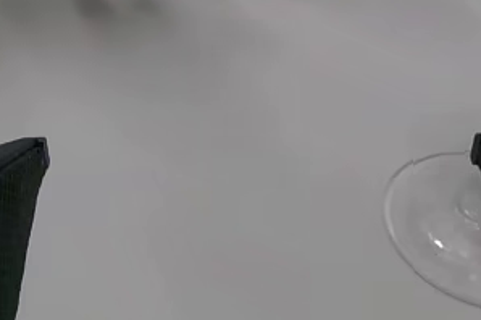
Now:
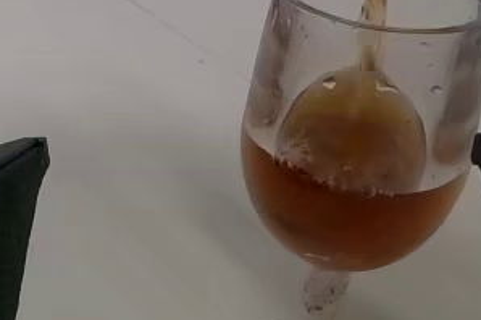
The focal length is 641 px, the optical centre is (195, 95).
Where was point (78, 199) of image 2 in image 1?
[215, 14]
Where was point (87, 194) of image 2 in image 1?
[226, 10]
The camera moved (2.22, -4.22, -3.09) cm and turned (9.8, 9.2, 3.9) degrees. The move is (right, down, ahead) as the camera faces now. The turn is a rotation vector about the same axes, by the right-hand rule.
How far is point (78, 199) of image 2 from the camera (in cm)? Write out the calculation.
Same point in image 1: (215, 14)
Lens distortion: small
Corrected for the turn = (215, 14) rotated by (-9.8, -9.2, -3.9) degrees = (110, 126)
Parallax in y = 126 − 199 = -73 px
Pixels from centre = 126 − 95 = 31 px
Depth = (focal length × move down − pixels from centre × move ahead) ÷ parallax = (641 × (-4.22) − 31 × (-3.09)) ÷ (-73) = (-2705.02 − (-95.79)) ÷ (-73) = -2609.23 ÷ (-73) = 35.7 cm
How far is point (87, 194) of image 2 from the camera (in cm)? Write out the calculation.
Same point in image 1: (226, 10)
Lens distortion: small
Corrected for the turn = (226, 10) rotated by (-9.8, -9.2, -3.9) degrees = (121, 122)
Parallax in y = 122 − 194 = -72 px
Pixels from centre = 122 − 95 = 27 px
Depth = (focal length × move down − pixels from centre × move ahead) ÷ parallax = (641 × (-4.22) − 27 × (-3.09)) ÷ (-72) = (-2705.02 − (-83.43)) ÷ (-72) = -2621.59 ÷ (-72) = 36.4 cm
